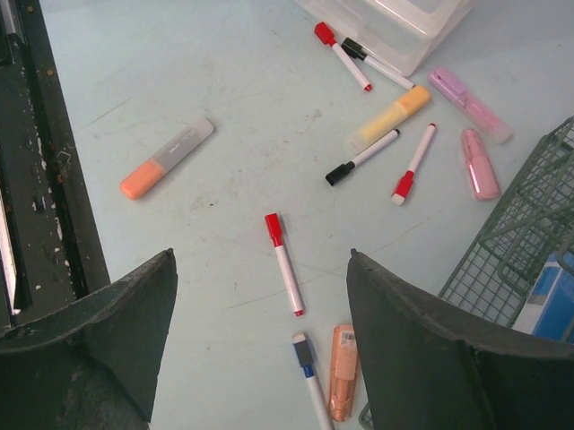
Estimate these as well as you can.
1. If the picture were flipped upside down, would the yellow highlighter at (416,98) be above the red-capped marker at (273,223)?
no
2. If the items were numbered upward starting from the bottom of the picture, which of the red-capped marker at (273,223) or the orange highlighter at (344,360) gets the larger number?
the red-capped marker
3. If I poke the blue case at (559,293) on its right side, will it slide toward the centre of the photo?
yes
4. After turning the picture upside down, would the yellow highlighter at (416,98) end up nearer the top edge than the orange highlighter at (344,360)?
no
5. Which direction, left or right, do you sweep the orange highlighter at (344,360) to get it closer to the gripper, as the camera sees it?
left
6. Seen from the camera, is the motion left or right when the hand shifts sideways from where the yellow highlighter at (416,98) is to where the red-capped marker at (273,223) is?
left
